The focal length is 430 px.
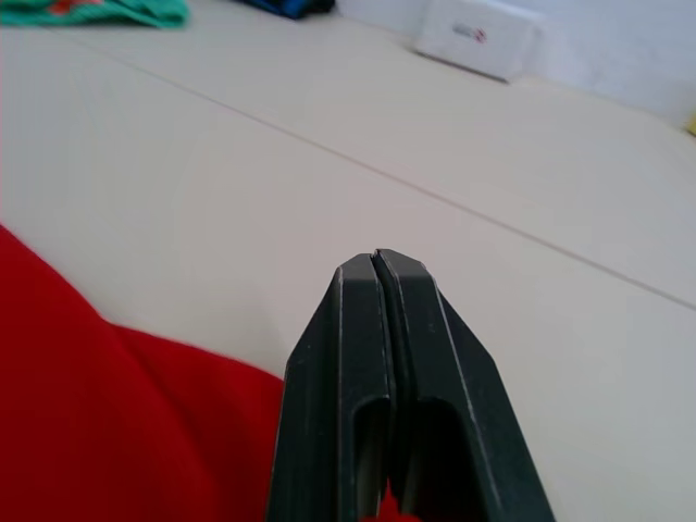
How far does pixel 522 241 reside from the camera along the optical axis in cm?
21.0

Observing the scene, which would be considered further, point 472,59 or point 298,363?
point 472,59

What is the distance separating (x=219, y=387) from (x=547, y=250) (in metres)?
0.164

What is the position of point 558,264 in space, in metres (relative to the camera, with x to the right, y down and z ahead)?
(0.097, 0.003, 0.199)

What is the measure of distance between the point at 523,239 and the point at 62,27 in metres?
0.454

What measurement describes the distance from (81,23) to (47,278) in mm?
402

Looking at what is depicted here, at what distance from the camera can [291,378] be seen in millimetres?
62

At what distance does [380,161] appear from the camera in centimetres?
26.3

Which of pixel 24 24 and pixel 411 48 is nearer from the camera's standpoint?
pixel 24 24

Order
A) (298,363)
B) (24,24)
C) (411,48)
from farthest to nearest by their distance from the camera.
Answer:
1. (411,48)
2. (24,24)
3. (298,363)

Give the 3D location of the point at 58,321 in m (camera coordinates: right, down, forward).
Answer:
(-0.089, 0.019, 0.130)

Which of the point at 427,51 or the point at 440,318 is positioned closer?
the point at 440,318

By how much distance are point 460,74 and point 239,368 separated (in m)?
0.457

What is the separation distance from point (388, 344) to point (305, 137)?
0.771 ft

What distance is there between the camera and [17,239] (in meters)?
0.157

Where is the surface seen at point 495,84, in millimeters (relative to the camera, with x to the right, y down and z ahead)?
(159, -189, 465)

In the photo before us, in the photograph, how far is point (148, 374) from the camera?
12.0cm

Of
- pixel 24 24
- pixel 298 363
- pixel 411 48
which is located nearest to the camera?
pixel 298 363

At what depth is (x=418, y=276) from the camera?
0.075 metres

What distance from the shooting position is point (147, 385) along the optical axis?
11.5cm

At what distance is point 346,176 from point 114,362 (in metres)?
0.156

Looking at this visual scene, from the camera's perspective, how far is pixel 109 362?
4.71 inches

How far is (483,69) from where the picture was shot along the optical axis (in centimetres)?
47.3
